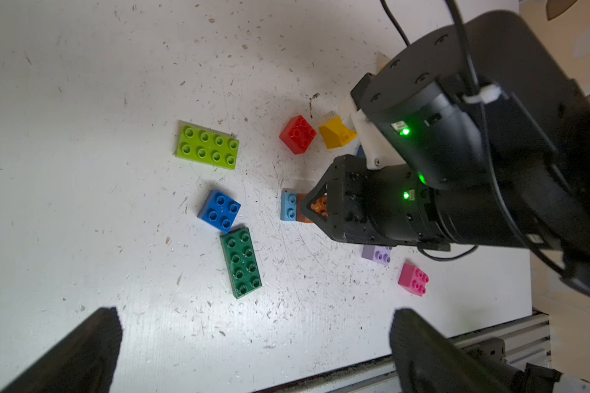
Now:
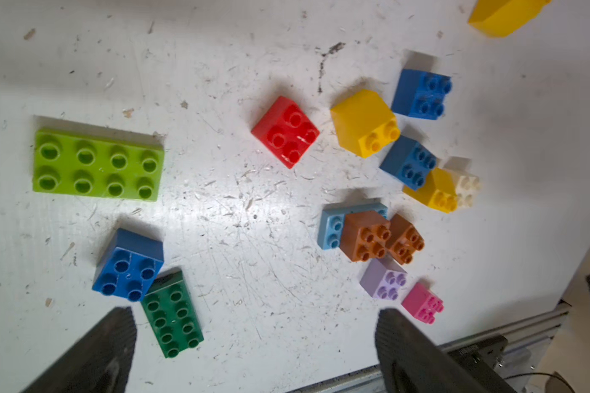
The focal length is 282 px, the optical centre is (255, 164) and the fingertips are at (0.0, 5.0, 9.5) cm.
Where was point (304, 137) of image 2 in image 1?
[307, 137]
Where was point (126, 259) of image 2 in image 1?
[223, 196]
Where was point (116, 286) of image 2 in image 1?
[217, 215]
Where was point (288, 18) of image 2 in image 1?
[291, 81]
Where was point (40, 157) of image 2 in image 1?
[183, 136]
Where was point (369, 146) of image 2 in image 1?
[345, 141]
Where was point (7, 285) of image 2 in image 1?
[148, 223]
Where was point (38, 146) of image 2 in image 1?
[182, 132]
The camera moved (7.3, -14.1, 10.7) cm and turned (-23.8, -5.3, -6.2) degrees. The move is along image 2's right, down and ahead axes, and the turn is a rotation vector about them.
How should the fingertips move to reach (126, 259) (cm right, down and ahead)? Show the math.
Same point in image 1: (223, 196)
Lens distortion: small
Corrected for the turn = (223, 196) rotated by (23.8, 5.3, 6.2) degrees = (252, 74)
Parallax in y = 74 - 259 = -185 px
Pixels from centre = 74 - 164 = -90 px
Depth = (focal length * move down - pixels from centre * move ahead) / parallax = (282 * (-14.1) - (-90) * 10.7) / (-185) = (-3976.2 - (-963)) / (-185) = -3013.2 / (-185) = 16.3 cm
Right of the camera ≈ -7.5 cm
Down from the camera ≈ 5.1 cm
From the fingertips = (right, down, depth) - fingertips = (-7.5, 5.1, 16.3) - (0.0, 5.0, 9.5) = (-7.5, 0.1, 6.8) cm
If I closed now, would that point be between the fingertips? no
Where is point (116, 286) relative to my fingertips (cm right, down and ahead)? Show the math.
Same point in image 1: (217, 215)
Lens distortion: small
Corrected for the turn = (217, 215) rotated by (23.8, 5.3, 6.2) degrees = (244, 93)
Parallax in y = 93 - 286 = -193 px
Pixels from centre = 93 - 164 = -71 px
Depth = (focal length * move down - pixels from centre * move ahead) / parallax = (282 * (-14.1) - (-71) * 10.7) / (-193) = (-3976.2 - (-759.7)) / (-193) = -3216.5 / (-193) = 16.7 cm
Right of the camera ≈ -8.2 cm
Down from the camera ≈ 6.8 cm
From the fingertips = (right, down, depth) - fingertips = (-8.2, 6.8, 16.7) - (0.0, 5.0, 9.5) = (-8.2, 1.8, 7.2) cm
If I closed now, would that point be between the fingertips? no
